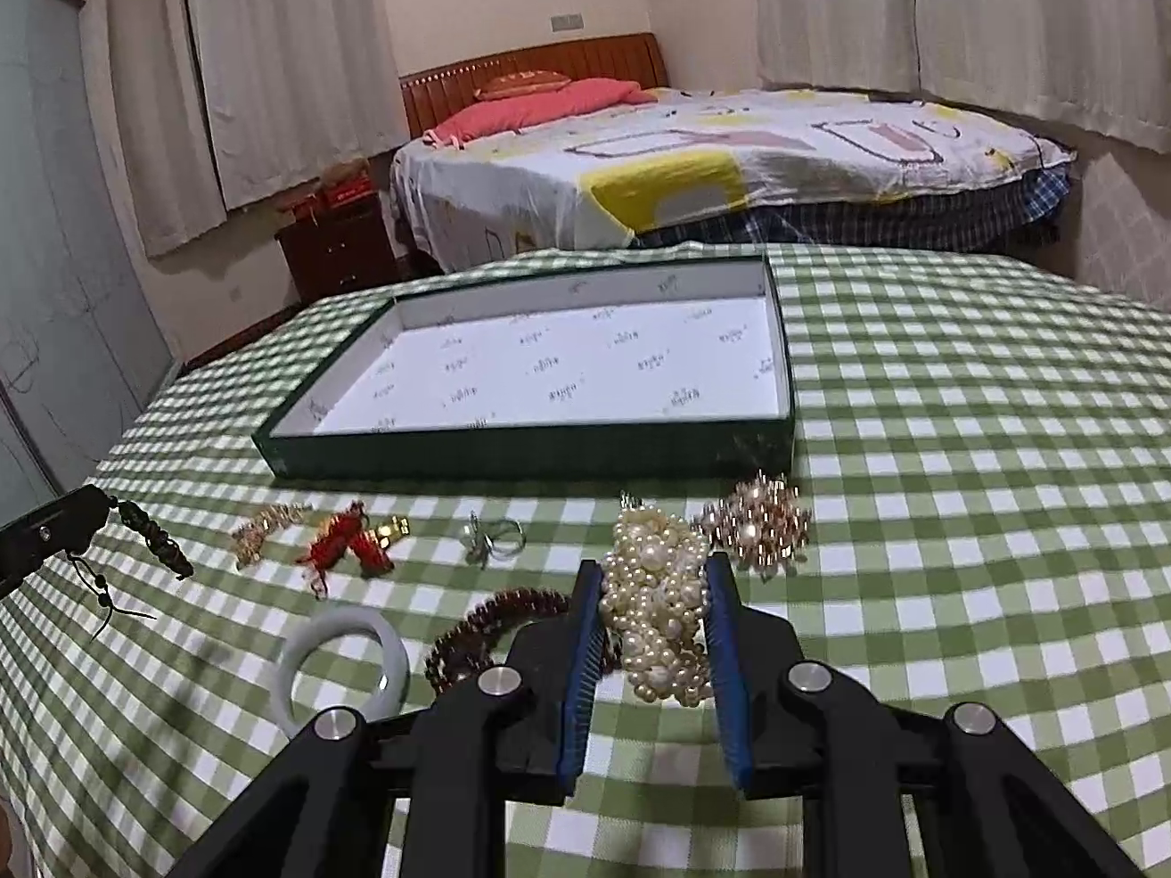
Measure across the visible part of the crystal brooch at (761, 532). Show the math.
Physical size: about 4.2 cm
Opposite edges: (733, 490), (787, 571)
Apparent size = sqrt((787 - 733)^2 + (571 - 490)^2) = 97 px
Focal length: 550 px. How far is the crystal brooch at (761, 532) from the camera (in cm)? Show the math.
Distance from the camera = focal length * physical size / apparent size = 550 * 4.2 / 97 = 23.8 cm
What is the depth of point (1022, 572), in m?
0.184
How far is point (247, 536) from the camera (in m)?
0.257
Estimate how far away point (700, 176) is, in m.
0.630
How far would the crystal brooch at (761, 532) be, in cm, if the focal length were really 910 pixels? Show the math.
Distance from the camera = focal length * physical size / apparent size = 910 * 4.2 / 97 = 39.4 cm
